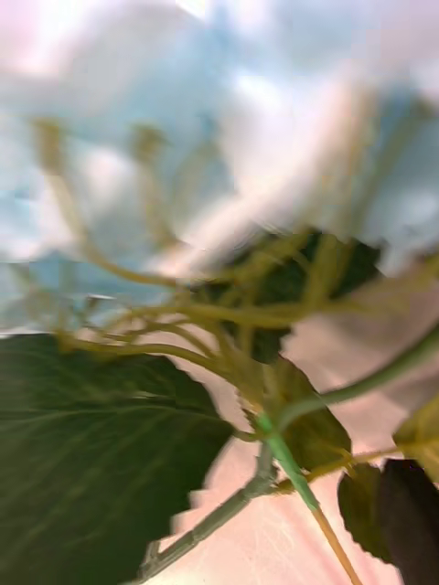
The distance from the camera to pixel (x=413, y=390) is 134 millimeters.
Between pixel (x=398, y=324) and pixel (x=289, y=550), the nearer to the camera turns out to be pixel (x=398, y=324).
Measured from the camera, pixel (x=366, y=414) is 140 millimeters away.
